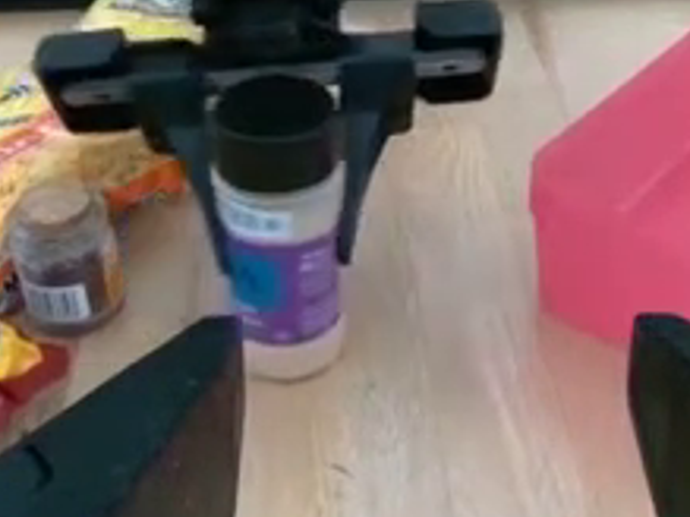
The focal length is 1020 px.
Depth estimate for the small brown jar at column 64, row 250, please.
Answer:
15.5 inches
Give me the depth of point column 215, row 364.
Answer:
3.6 inches
Checking: how far is point column 51, row 96 from my camera right now?
Answer:
15.5 inches
Estimate the camera's range to point column 275, row 442.
Answer:
14.9 inches
depth from camera for point column 111, row 174
Answer:
17.6 inches
Is point column 685, row 269 more than 34 inches from where the picture was taken?
Answer:
no
Quick one: depth of point column 209, row 23?
Answer:
14.9 inches
